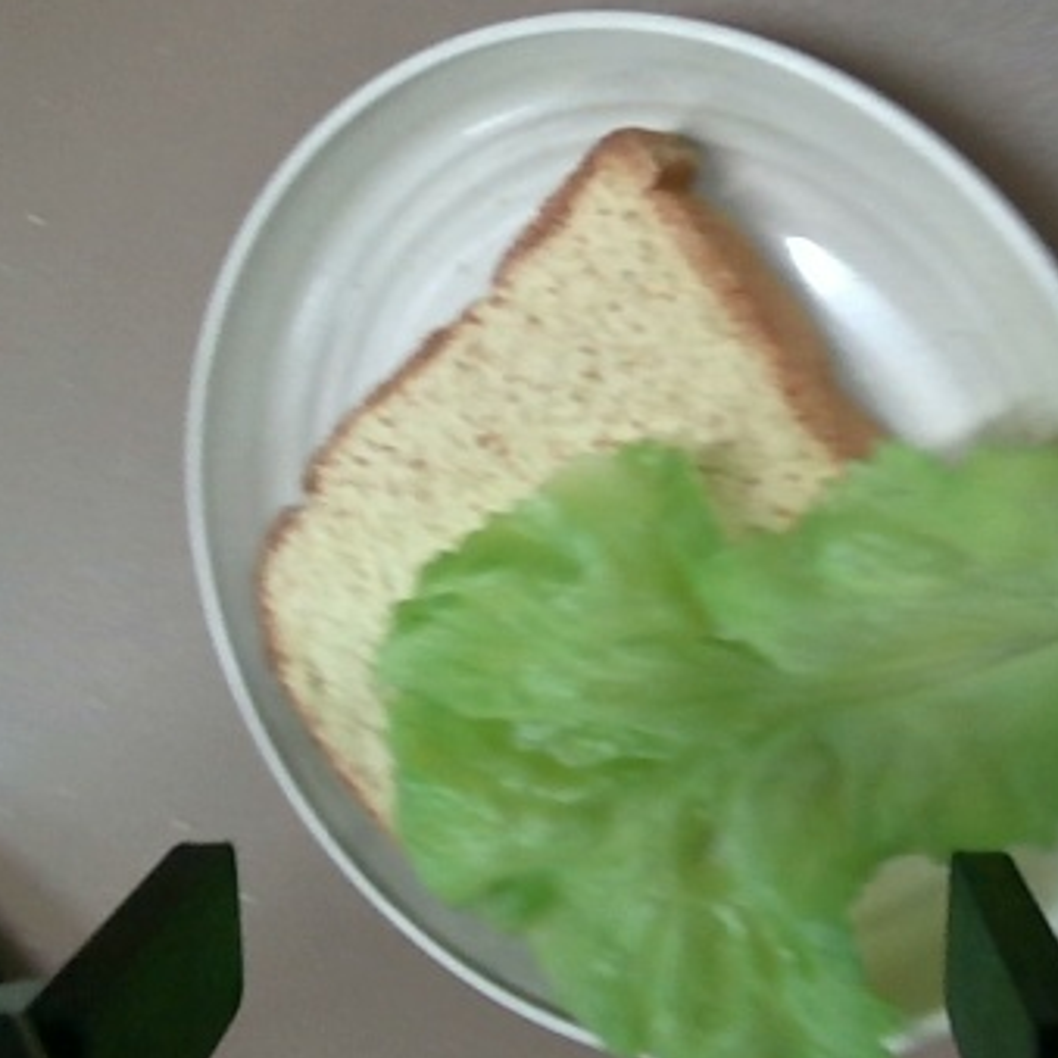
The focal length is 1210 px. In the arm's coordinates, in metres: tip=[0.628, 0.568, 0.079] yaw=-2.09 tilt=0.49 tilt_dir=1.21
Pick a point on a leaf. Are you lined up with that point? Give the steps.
Leaf: at (772, 750)
Spot straight below the gripper: (737, 752)
Error right in the image ≈ 0.007 m
Error up in the image ≈ 0.003 m
Image right, in the arm's axes = (cos(yaw), sin(yaw)) = (cos(-2.09), sin(-2.09)) = (-0.496, -0.868)
Image up, in the arm's axes = (-sin(yaw), cos(yaw)) = (0.868, -0.496)
Move = error right × image right + error up × image up = 0.007 × (-0.496, -0.868) + 0.003 × (0.868, -0.496) = (-0.001, -0.008) m
New position = tip + move = (0.628, 0.568) + (-0.001, -0.008) = (0.627, 0.560) m
Length of the move = √((-0.001)² + (-0.008)²) = 0.008 m
Lined up (within 0.02 m)? 0.008 < 0.02, so yes
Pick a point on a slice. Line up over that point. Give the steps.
Slice: at (525, 450)
Spot straight below the gripper: (737, 752)
Error right in the image ≈ -0.048 m
Error up in the image ≈ 0.045 m
Image right, in the arm's axes = (cos(yaw), sin(yaw)) = (cos(-2.09), sin(-2.09)) = (-0.496, -0.868)
Image up, in the arm's axes = (-sin(yaw), cos(yaw)) = (0.868, -0.496)
Move = error right × image right + error up × image up = -0.048 × (-0.496, -0.868) + 0.045 × (0.868, -0.496) = (0.063, 0.019) m
New position = tip + move = (0.628, 0.568) + (0.063, 0.019) = (0.691, 0.587) m
Length of the move = √(0.063² + 0.019²) = 0.066 m
Lined up to begin with (within 0.02 m)? 0.066 ≥ 0.02, so no
